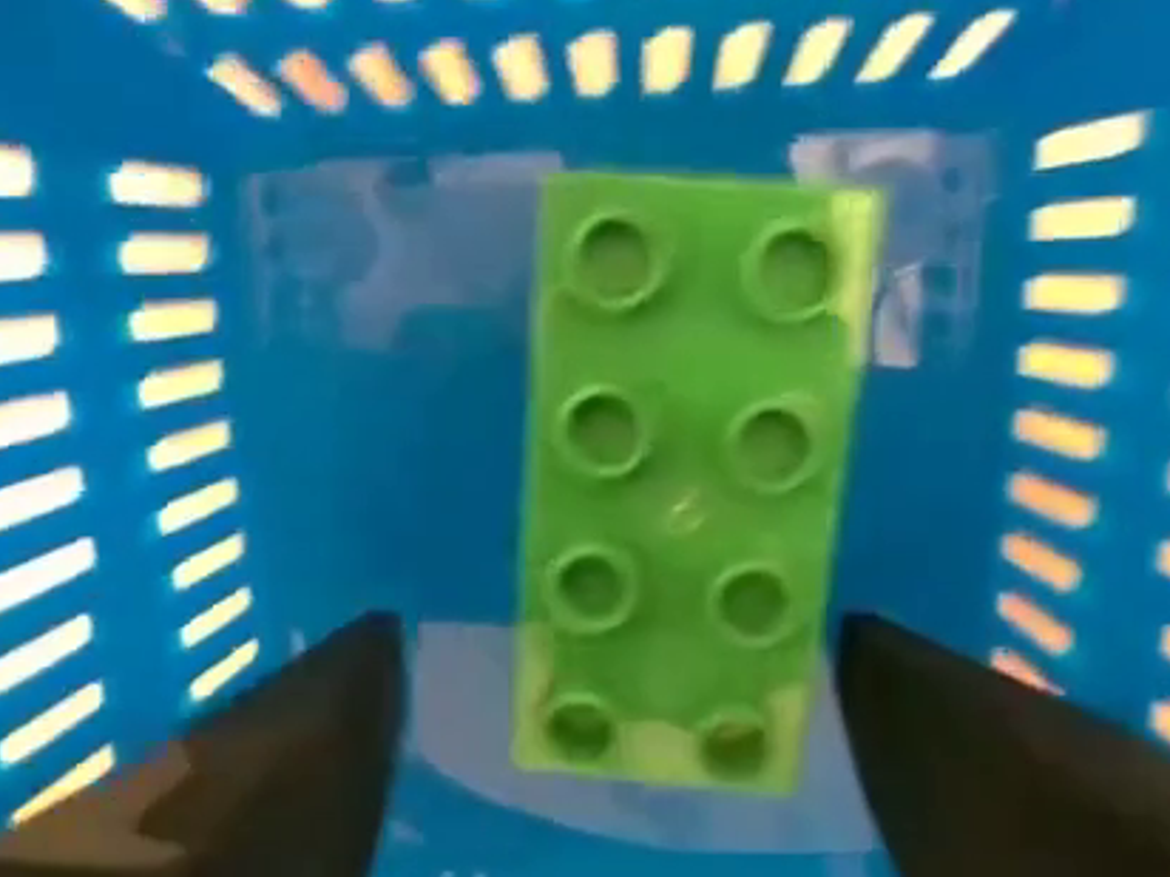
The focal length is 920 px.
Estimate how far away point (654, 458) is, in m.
0.093
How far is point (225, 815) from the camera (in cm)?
6.0
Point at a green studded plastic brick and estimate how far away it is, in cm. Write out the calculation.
Position in the image: (688, 464)
Edges: (674, 785), (712, 176)
Span in pixels = sqrt((712 - 674)^2 + (785 - 176)^2) = 610 px
Real span ≈ 6.2 cm
Distance from the camera = focal length * real span / span in pixels = 920 * 6.2 / 610 = 9.4 cm
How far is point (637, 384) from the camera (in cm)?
9.1
